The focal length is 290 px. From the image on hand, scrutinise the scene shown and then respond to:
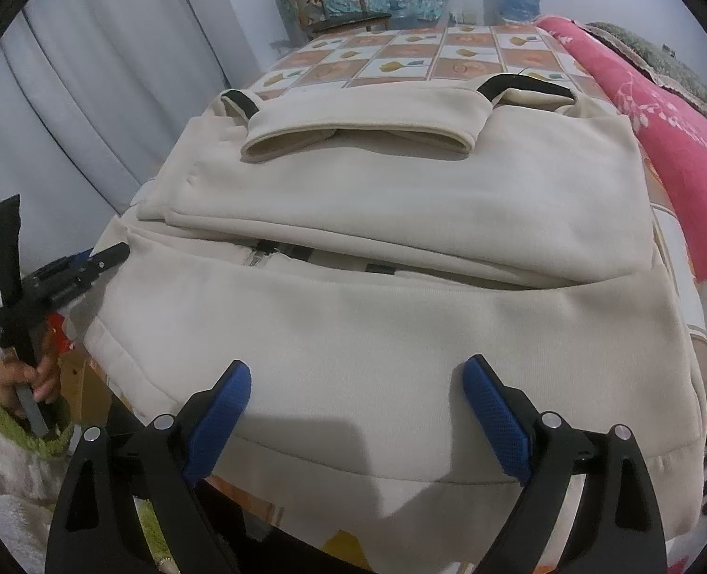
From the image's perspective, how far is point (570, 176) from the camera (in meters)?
0.13

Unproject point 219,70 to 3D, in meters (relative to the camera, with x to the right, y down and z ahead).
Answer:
(-0.838, -1.348, 1.291)

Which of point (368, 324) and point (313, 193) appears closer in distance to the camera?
point (368, 324)

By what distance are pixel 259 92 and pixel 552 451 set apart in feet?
1.64

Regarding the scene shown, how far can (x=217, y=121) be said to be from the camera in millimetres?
282

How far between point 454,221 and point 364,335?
6.8cm

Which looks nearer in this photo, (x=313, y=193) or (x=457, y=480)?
(x=457, y=480)

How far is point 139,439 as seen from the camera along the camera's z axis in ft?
0.19

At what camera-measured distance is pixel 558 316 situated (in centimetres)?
10.5

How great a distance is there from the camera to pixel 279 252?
16.5 cm

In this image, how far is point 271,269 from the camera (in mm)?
157

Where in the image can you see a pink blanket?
(678, 129)

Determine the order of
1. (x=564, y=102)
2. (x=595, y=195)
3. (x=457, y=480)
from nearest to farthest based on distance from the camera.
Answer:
1. (x=457, y=480)
2. (x=595, y=195)
3. (x=564, y=102)

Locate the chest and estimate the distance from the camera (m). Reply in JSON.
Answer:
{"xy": [405, 200], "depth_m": 0.147}

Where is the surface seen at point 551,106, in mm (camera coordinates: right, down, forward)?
(175, -159, 175)

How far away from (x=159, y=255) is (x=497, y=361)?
23.4 centimetres

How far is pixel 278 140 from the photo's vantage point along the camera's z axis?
0.21 m

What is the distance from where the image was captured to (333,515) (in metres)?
0.09
